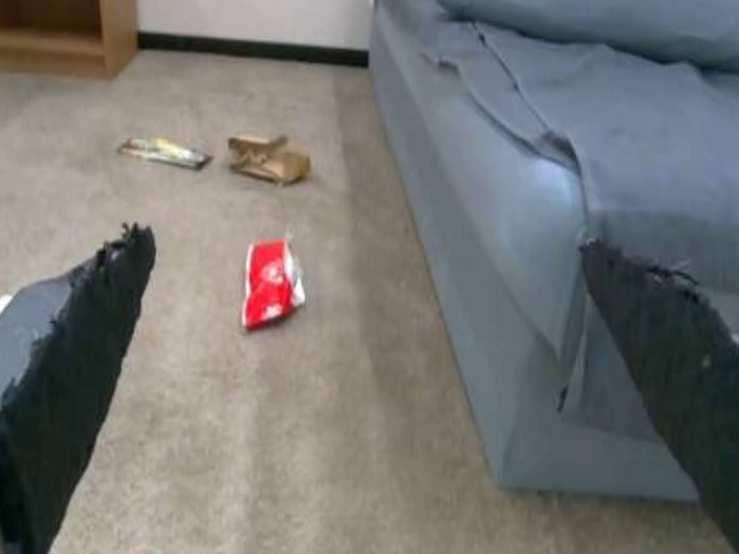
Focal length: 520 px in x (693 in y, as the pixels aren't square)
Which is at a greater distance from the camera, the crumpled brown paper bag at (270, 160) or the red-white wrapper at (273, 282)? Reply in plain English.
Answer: Seen from the camera, of the crumpled brown paper bag at (270, 160) and the red-white wrapper at (273, 282) the further one is the crumpled brown paper bag.
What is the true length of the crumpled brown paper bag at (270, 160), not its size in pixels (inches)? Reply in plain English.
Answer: The estimate for the length of the crumpled brown paper bag at (270, 160) is 6.9in.
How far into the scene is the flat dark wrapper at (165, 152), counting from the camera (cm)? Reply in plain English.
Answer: The flat dark wrapper at (165, 152) is at a depth of 118.3cm.
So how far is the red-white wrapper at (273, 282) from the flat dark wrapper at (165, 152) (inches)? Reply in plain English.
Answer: A string stretched from the red-white wrapper at (273, 282) to the flat dark wrapper at (165, 152) would measure 20.3in.
